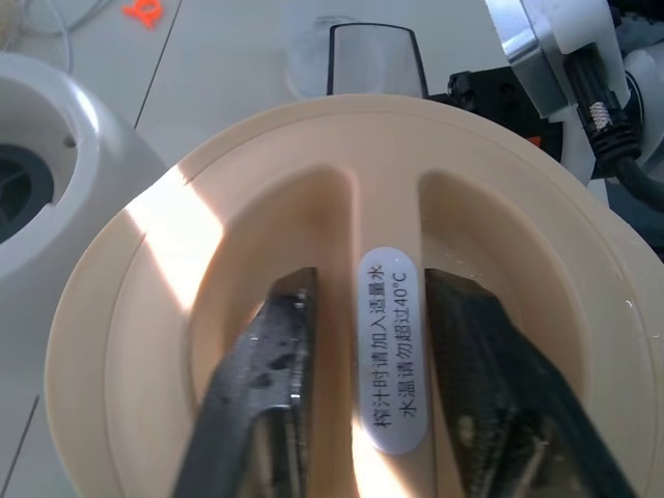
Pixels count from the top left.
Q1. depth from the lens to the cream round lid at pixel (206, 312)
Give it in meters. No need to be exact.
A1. It's about 0.10 meters away.

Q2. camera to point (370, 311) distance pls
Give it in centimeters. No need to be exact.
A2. Somewhere near 9 centimeters.

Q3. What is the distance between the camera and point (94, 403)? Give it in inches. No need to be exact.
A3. 3 inches, roughly.

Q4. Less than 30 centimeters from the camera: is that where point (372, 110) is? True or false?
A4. True

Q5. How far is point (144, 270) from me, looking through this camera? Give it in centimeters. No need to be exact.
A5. That's 10 centimeters.

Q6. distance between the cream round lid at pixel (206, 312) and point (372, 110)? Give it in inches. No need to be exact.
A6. About 3 inches.

